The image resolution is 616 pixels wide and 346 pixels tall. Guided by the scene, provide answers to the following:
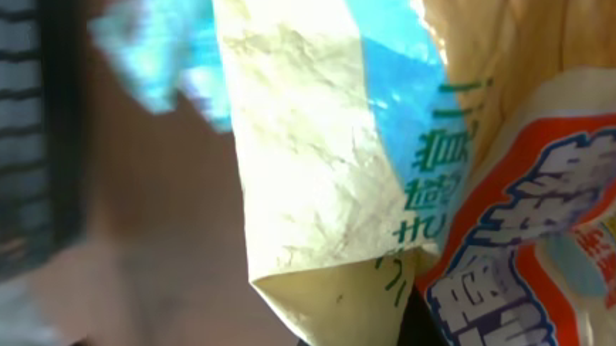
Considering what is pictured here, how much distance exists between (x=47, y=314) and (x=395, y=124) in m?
0.833

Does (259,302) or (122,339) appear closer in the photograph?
(259,302)

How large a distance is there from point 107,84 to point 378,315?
0.436 meters

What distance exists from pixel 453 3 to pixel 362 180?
0.026 metres

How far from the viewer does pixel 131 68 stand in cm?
32.7

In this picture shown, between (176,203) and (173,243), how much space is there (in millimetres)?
38

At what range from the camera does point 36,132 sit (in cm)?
48.7

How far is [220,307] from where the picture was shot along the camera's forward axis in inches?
14.00

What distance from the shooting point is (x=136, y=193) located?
433 millimetres

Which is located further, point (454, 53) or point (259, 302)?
point (259, 302)

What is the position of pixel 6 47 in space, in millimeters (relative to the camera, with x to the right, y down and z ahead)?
(-274, -115, 444)

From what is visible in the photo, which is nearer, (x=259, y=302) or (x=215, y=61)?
(x=215, y=61)

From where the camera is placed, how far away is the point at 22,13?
0.443 m

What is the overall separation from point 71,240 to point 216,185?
0.307m

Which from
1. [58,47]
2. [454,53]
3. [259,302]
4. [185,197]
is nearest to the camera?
[454,53]

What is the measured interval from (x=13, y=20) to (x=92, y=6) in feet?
0.233

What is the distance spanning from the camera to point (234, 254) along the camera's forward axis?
1.077ft

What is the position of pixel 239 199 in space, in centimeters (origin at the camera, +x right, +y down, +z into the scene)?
(-4.5, 1.7, 31.4)

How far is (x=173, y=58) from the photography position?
0.320 m

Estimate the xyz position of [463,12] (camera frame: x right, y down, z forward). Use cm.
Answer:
(1.9, -2.0, 5.4)

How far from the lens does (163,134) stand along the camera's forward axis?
378 mm

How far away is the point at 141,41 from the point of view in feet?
1.017

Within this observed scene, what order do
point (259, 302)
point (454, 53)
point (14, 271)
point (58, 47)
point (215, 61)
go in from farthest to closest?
point (14, 271) → point (58, 47) → point (259, 302) → point (215, 61) → point (454, 53)
